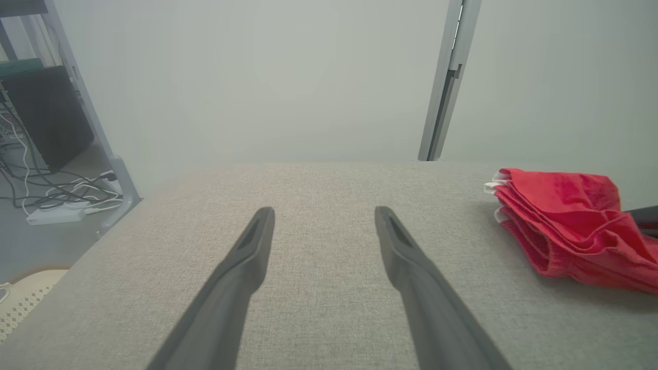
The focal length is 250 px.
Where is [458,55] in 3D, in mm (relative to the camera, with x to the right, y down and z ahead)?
(309, -293, 598)

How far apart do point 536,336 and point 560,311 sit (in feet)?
0.117

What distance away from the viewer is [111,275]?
232mm

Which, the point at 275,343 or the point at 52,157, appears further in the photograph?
the point at 52,157

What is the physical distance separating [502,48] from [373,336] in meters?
0.688

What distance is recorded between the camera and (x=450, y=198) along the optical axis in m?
0.322

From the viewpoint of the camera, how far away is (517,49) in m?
0.579

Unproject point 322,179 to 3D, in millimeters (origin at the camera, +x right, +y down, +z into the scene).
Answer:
(-9, 2, 376)

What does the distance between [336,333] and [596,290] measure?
8.69 inches

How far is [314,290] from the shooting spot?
0.209 metres

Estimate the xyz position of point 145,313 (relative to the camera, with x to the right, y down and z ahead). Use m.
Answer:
(-0.145, 0.106, 0.196)

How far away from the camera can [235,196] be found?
1.118ft

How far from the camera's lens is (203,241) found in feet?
0.863

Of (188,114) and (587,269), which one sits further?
(188,114)

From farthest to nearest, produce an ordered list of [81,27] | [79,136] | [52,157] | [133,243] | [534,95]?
[79,136] → [52,157] → [534,95] → [81,27] → [133,243]

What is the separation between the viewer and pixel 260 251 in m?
0.081

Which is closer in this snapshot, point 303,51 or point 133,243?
point 133,243

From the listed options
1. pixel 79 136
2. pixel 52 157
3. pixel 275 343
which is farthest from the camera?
pixel 79 136

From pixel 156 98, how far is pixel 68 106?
3.445 ft

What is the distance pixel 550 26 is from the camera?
549 mm

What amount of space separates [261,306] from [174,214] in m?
0.187

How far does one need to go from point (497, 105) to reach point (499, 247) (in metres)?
0.549

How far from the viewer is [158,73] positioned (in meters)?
0.587
